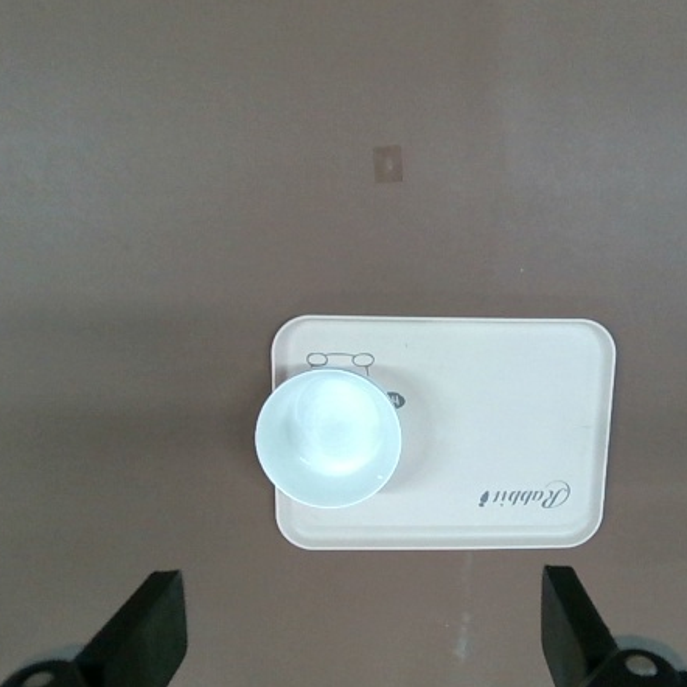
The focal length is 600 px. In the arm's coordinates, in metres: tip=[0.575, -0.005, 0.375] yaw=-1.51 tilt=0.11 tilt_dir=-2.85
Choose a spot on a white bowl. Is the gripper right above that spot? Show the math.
White bowl: at (328, 439)
Where the gripper would land: (381, 337)
Offset right in the image ≈ -0.049 m
Offset up in the image ≈ -0.087 m
Image right, in the arm's axes = (cos(yaw), sin(yaw)) = (cos(-1.51), sin(-1.51)) = (0.061, -0.998)
Image up, in the arm's axes = (-sin(yaw), cos(yaw)) = (0.998, 0.061)
Move = offset right · image right + offset up · image up = -0.049 · (0.061, -0.998) + (-0.087) · (0.998, 0.061) = (-0.090, 0.044) m
New position = tip + move = (0.575, -0.005) + (-0.090, 0.044) = (0.485, 0.039) m
Distance to move = √((-0.090)² + 0.044²) = 0.100 m
Lined up (within 0.02 m)? 0.100 ≥ 0.02, so no
